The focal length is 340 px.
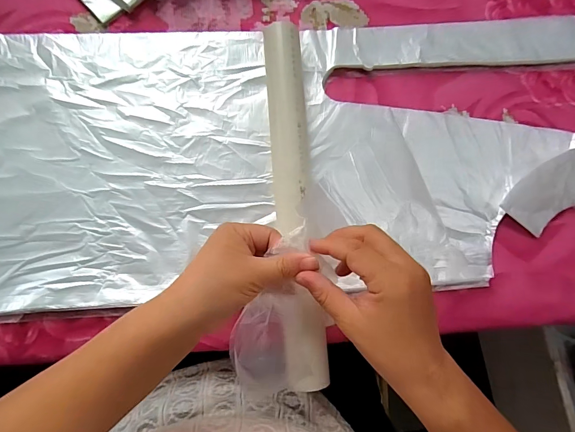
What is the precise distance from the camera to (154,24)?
1.270 feet

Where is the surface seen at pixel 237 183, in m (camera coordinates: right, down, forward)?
(-0.054, -0.034, 0.366)

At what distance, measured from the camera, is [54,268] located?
0.339 meters

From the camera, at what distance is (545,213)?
374 mm

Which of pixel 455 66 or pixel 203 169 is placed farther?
pixel 455 66

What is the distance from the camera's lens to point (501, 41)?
402 millimetres

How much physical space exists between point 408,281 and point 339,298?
0.050 meters

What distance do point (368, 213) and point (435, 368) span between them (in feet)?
0.478

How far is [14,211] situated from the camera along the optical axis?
0.342 meters

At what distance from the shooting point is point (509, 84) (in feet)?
1.315

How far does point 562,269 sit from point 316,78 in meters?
0.341

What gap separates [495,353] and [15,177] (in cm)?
107.4

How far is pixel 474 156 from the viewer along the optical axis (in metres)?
0.383

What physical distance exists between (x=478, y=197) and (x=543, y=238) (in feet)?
0.282

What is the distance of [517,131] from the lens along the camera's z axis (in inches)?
15.13

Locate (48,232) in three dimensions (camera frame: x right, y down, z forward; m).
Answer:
(-0.239, 0.017, 0.342)

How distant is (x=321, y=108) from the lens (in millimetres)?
378

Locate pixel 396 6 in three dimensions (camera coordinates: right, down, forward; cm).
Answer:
(13.1, -25.2, 41.3)

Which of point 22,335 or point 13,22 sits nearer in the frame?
point 22,335

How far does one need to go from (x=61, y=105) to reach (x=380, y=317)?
375 mm
